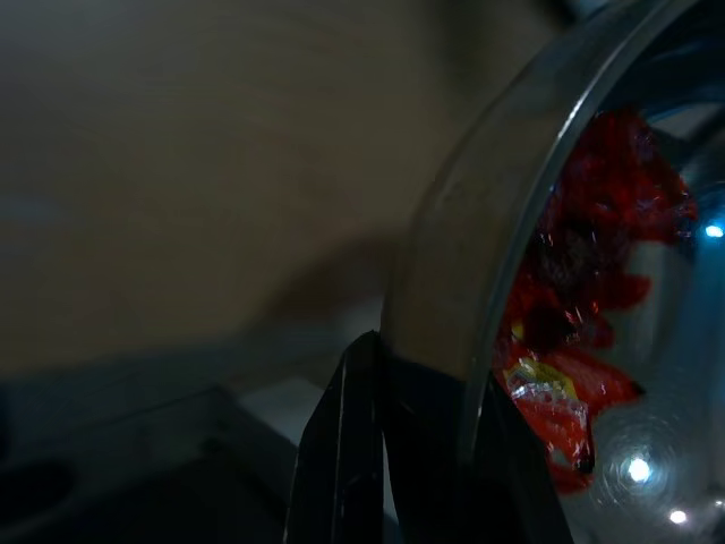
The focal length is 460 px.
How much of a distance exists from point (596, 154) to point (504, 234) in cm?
9.0

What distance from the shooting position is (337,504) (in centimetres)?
6.2

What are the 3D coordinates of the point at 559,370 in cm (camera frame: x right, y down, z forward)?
(6.0, 3.1, 13.8)

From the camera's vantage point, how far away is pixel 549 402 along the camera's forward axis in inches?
5.28

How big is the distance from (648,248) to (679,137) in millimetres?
35

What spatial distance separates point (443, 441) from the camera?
6.7 centimetres

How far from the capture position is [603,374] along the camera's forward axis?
0.482 feet

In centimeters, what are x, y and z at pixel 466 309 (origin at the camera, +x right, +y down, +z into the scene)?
(1.5, 0.6, 6.7)

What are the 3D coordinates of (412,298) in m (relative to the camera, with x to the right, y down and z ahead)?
(0.009, 0.005, 0.078)

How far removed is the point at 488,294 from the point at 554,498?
0.098 feet

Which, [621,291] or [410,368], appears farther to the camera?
[621,291]

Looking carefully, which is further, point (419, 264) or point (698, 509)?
point (698, 509)

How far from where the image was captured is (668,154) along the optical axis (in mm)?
137

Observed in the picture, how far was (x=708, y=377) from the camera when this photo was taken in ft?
0.532

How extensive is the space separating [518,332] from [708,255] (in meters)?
0.080

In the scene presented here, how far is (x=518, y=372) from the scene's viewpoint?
133 mm

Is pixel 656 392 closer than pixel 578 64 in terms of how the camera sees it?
No

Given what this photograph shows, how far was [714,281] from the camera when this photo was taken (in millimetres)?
159

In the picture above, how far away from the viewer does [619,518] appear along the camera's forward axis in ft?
0.516
